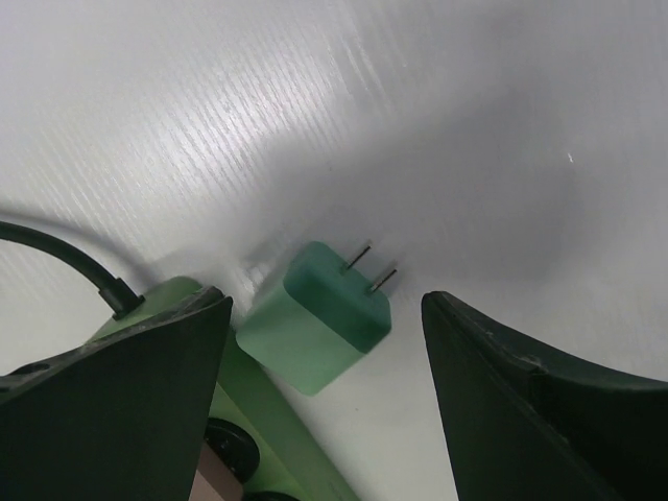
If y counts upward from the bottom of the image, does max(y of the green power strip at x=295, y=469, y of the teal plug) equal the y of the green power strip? no
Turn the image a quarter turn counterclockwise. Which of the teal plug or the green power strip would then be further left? the teal plug
